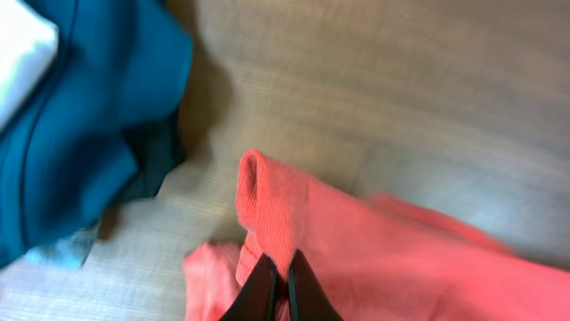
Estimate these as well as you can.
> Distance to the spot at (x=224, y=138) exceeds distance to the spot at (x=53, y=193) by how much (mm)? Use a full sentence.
The difference in camera distance, the spot at (x=224, y=138) minus the spot at (x=53, y=193), is 96 millimeters.
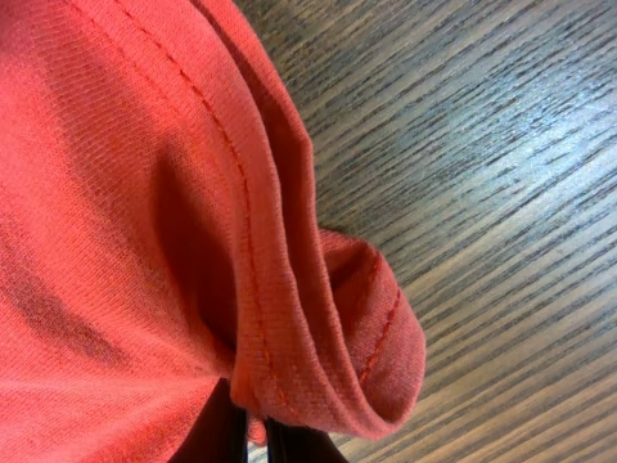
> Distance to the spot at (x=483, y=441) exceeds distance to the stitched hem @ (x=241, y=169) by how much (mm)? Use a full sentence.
The difference in camera distance, the spot at (x=483, y=441) minus the stitched hem @ (x=241, y=169), is 41 millimeters.
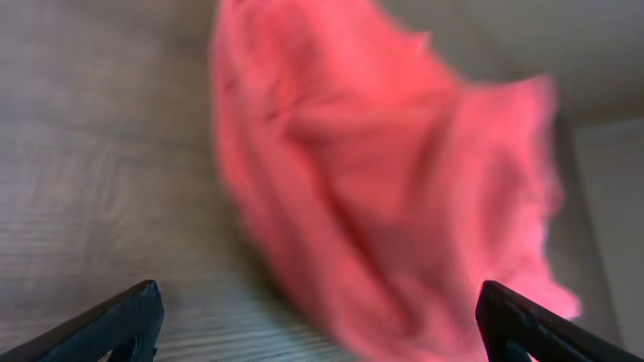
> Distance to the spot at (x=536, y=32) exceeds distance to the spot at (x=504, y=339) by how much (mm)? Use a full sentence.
The difference in camera distance, the spot at (x=536, y=32) minus the spot at (x=504, y=339), is 372 millimeters.
